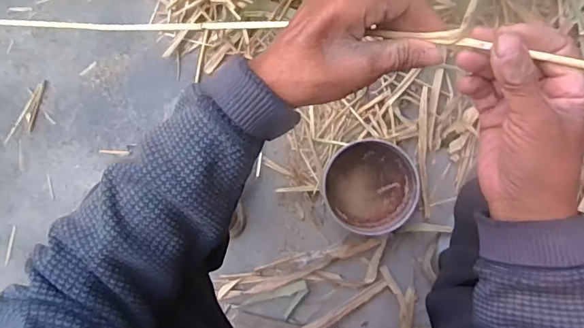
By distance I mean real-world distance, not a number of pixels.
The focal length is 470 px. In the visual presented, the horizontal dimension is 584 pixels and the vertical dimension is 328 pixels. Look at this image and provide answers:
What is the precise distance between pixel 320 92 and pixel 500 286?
185mm

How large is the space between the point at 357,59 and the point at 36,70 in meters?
0.817

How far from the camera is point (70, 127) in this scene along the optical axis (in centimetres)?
91.2

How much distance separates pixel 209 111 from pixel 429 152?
61.2cm

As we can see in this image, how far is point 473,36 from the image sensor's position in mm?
324

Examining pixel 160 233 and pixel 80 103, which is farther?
pixel 80 103

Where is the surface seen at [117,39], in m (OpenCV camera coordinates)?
(-0.332, -0.237, 0.895)

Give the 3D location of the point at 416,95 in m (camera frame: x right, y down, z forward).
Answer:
(0.225, -0.124, 0.852)

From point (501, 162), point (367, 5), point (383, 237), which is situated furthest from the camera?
point (383, 237)

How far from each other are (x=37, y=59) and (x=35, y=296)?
731mm

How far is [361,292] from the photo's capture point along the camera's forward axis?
87.4 cm

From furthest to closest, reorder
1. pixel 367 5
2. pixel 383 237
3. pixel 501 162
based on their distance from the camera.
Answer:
pixel 383 237
pixel 501 162
pixel 367 5

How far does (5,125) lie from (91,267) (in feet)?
2.526

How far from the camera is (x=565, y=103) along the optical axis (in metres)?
0.315

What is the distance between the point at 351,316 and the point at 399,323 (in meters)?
0.088

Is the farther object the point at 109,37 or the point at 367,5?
the point at 109,37

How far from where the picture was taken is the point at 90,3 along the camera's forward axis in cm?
90.7

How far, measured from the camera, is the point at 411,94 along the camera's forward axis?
856 millimetres

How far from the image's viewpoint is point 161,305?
356mm

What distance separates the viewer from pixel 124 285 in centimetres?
33.0

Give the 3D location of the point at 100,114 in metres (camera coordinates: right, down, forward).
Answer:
(-0.371, -0.095, 0.910)

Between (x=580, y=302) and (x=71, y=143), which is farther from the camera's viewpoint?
(x=71, y=143)

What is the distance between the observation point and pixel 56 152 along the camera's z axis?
91.4cm
